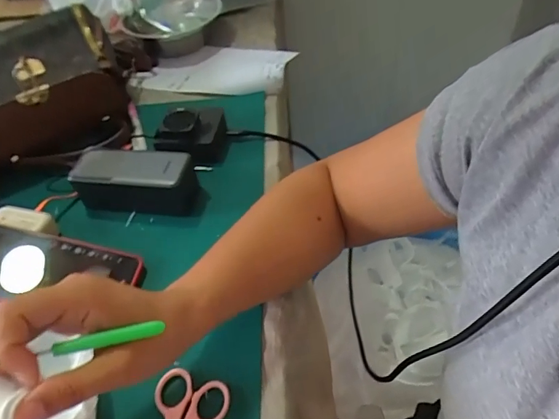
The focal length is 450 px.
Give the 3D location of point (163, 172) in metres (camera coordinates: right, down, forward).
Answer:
(-0.122, -0.039, 0.473)

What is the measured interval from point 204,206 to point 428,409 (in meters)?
0.351

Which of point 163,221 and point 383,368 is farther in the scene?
point 383,368

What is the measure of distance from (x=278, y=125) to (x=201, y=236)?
0.231 meters

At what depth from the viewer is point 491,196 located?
292mm

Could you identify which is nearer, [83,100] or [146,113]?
[83,100]

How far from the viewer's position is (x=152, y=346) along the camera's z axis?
0.900 feet

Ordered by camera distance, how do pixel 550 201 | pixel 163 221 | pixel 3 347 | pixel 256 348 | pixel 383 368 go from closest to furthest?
pixel 3 347, pixel 550 201, pixel 256 348, pixel 163 221, pixel 383 368

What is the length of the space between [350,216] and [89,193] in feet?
0.929

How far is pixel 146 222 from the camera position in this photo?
497 mm

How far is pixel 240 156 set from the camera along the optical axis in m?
0.572

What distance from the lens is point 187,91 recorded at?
0.662 m

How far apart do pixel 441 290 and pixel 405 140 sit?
63.3cm

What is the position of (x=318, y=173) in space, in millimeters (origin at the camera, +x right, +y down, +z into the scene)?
(38, -35, 446)

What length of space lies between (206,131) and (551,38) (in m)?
0.366

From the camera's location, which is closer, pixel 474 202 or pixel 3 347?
pixel 3 347

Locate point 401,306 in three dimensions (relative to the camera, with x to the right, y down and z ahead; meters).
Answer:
(0.247, 0.197, 0.924)

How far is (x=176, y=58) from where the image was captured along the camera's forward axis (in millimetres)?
727

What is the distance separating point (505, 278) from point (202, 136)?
36.5cm

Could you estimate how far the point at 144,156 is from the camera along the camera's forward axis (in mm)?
496

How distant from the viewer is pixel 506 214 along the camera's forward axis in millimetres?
284

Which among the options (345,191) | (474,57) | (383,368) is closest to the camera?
(345,191)

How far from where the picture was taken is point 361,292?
91.5cm
